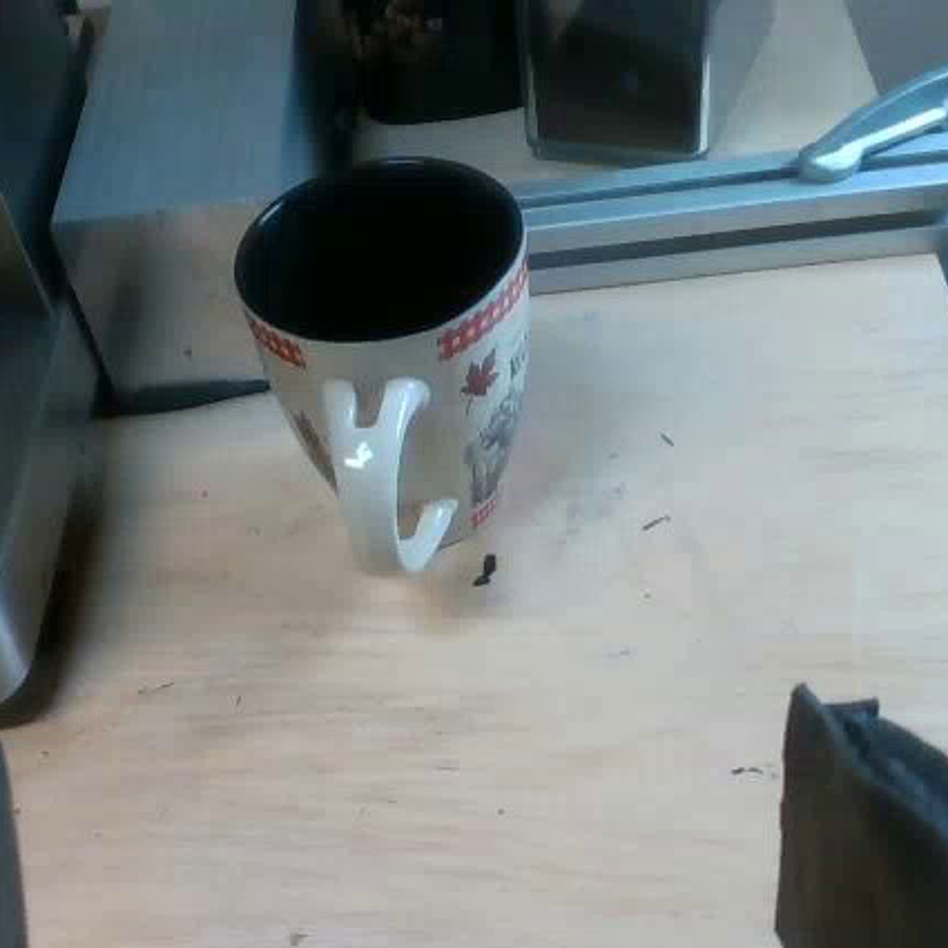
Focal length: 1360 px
[request] How much is the width of the white mug located at 391,349?
[reply] 7.4 cm
[request] How long is the white mug located at 391,349 physically?
[reply] 12.0 cm
[request] The metal lever located at 888,123 vs the white mug located at 391,349, which is nearer the lens?
[reply] the white mug
